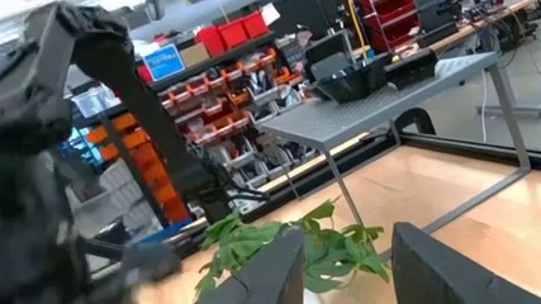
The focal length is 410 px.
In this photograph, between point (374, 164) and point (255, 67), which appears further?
point (255, 67)

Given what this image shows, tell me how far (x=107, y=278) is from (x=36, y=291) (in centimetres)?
4.3

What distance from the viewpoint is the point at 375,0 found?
14.448 feet

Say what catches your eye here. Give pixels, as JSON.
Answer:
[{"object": "table", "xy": [349, 281]}]

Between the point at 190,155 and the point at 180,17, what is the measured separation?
12.413ft

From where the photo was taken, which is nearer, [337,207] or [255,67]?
[337,207]

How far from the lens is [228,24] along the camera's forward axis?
228.0 cm

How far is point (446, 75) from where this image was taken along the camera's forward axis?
0.437 metres

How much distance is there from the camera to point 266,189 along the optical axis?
823mm

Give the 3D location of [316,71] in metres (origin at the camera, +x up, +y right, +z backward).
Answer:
(0.446, 0.260, -2.295)

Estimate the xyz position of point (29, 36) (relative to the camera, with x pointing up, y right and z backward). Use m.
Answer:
(0.122, -0.254, -0.459)

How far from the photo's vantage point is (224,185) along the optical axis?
2.453 ft

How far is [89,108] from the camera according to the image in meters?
2.632

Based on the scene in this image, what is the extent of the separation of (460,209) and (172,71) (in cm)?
198.2

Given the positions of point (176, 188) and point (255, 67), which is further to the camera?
point (255, 67)

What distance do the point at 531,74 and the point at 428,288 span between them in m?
4.117

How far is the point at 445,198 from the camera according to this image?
1.658ft

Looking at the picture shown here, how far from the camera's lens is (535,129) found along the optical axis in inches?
96.01
